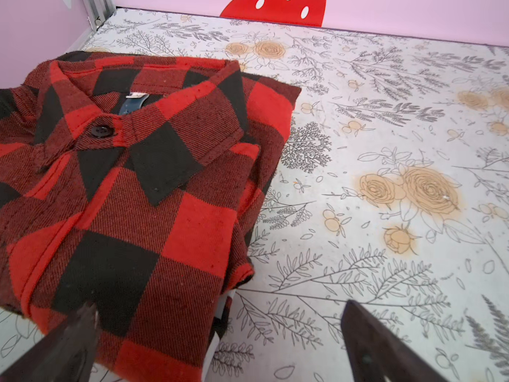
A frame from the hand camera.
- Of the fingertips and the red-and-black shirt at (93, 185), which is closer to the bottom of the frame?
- the fingertips
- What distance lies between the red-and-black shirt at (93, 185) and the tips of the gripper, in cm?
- 9.8 cm
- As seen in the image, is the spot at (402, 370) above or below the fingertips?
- below
